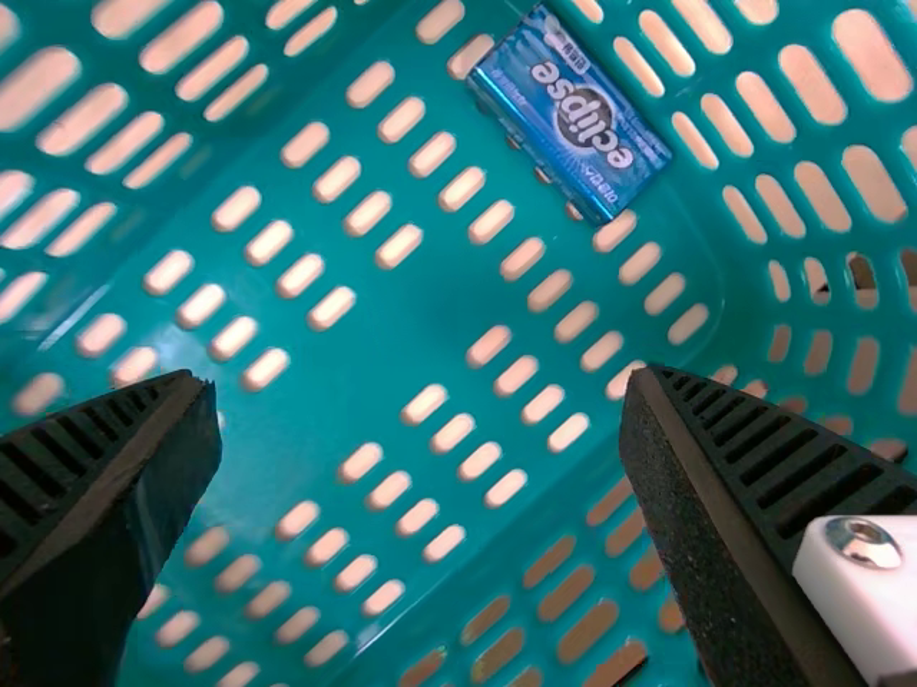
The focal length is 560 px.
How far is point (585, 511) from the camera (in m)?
0.23
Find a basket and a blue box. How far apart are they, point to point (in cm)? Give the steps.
Basket: pixel (265, 196), depth ≈ 22.6 cm
Blue box: pixel (559, 106), depth ≈ 21.1 cm
Difference in the image plane ≈ 12.0 cm
Depth difference = 22.6 - 21.1 = 1.5 cm
Total distance = √(difference in the image plane² + depth difference²) = √(12.0² + 1.5²) = 12.1 cm
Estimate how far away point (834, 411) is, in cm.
18.8
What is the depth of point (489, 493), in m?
0.25
